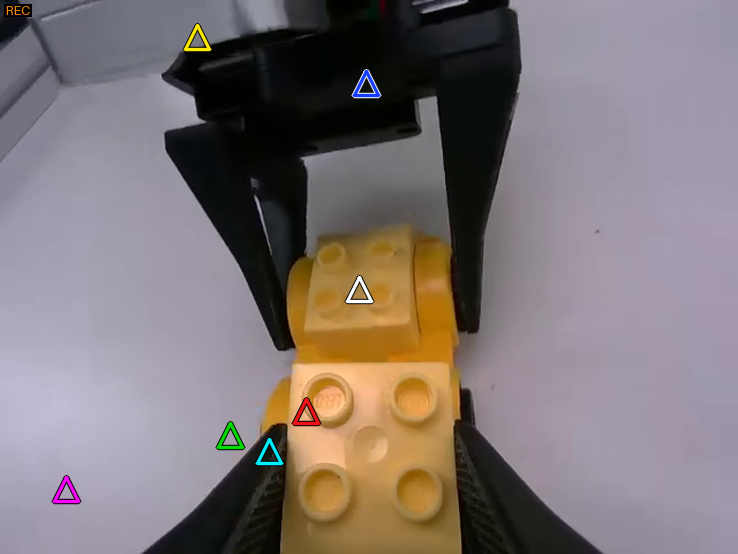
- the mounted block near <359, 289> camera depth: 12.3 cm
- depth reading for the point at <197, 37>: 7.0 cm
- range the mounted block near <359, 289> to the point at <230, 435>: 7.8 cm
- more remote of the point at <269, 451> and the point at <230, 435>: The point at <230, 435>
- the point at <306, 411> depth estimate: 8.8 cm
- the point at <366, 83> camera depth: 12.1 cm
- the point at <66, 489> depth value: 15.7 cm
